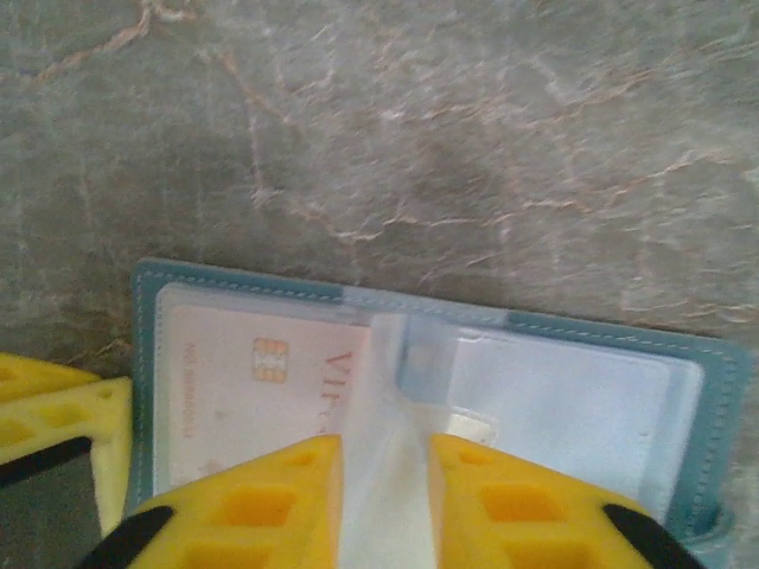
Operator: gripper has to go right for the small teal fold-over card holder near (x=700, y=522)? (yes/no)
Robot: yes
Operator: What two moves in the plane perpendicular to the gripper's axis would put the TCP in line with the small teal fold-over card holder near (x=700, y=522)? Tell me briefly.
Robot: It's 8.5 centimeters right and 4.0 centimeters down.
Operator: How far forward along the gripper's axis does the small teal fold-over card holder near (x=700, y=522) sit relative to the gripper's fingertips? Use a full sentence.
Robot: In the gripper's forward direction, the gap from the tips to the small teal fold-over card holder near (x=700, y=522) measures 1.4 centimeters.
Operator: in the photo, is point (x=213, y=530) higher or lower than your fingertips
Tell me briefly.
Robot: In the photo, point (x=213, y=530) appears lower than the fingertips.
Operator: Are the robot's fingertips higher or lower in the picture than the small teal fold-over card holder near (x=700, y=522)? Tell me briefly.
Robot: In the picture, the robot's fingertips appear higher than the small teal fold-over card holder near (x=700, y=522).
